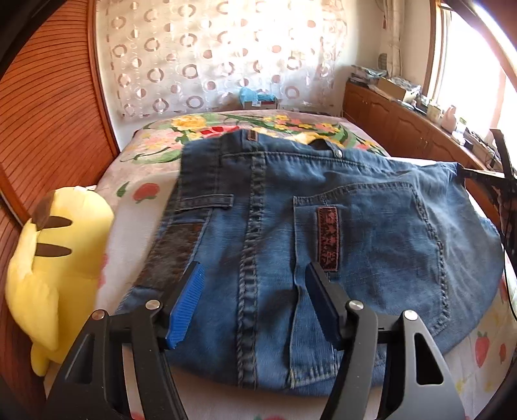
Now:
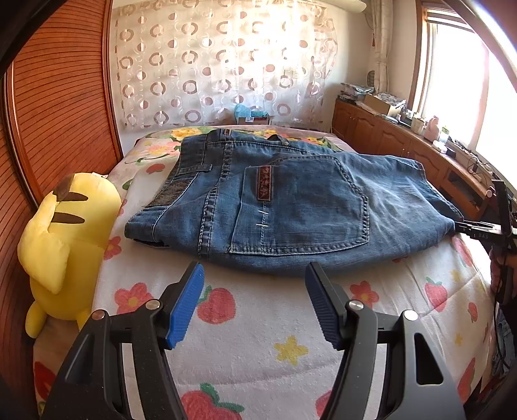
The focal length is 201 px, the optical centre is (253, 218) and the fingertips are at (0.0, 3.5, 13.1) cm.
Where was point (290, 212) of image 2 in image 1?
[366, 289]
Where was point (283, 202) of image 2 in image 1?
[355, 270]
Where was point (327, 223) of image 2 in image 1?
[410, 299]
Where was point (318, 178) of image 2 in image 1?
[395, 222]
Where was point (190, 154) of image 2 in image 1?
[196, 173]
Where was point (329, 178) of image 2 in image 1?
[407, 220]
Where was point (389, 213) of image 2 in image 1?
[460, 264]
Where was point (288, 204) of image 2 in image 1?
[361, 272]
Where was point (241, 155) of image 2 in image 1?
[280, 179]
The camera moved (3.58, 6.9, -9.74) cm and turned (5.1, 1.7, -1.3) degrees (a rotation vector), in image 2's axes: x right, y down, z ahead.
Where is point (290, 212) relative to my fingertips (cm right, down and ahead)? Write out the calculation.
In image 1: (366, 289)
Lens distortion: too large to triangulate
Estimated depth ~ 21.3 cm
Right of the camera = (x - centre x) * depth / focal length = (290 - 253) * 21.3 / 201 = 3.9 cm
Down from the camera = (y - centre y) * depth / focal length = (212 - 218) * 21.3 / 201 = -0.6 cm
Offset = (right, down, depth) - fingertips = (3.9, -0.6, 21.3) - (0.0, 3.5, 13.1) = (3.9, -4.1, 8.2) cm
Between the fingers? no
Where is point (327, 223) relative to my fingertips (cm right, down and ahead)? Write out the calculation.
In image 1: (410, 299)
Lens distortion: too large to triangulate
Estimated depth ~ 20.0 cm
Right of the camera ~ 7.7 cm
Down from the camera ~ 0.6 cm
Offset = (right, down, depth) - fingertips = (7.7, 0.6, 20.0) - (0.0, 3.5, 13.1) = (7.7, -2.9, 6.9) cm
Between the fingers? no
